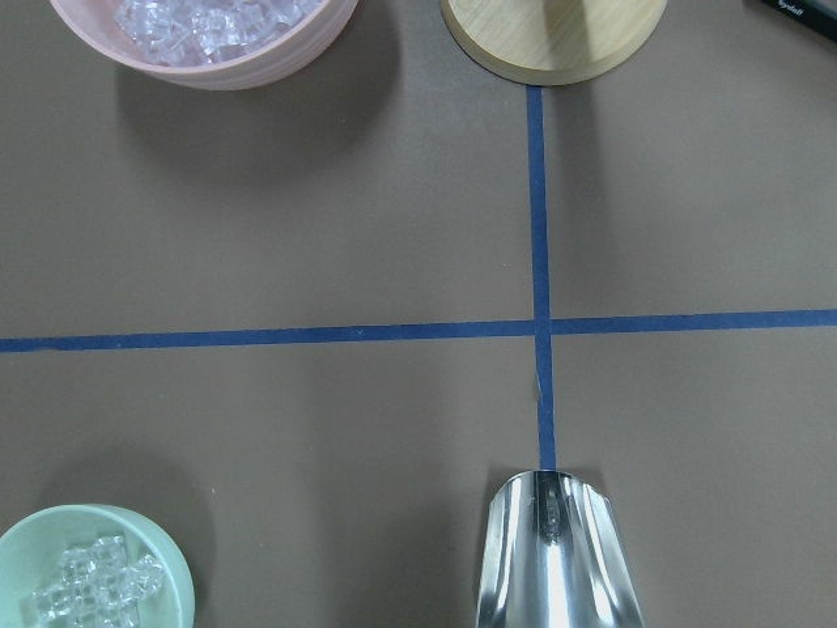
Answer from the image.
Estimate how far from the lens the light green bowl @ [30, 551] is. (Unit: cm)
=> 39.0
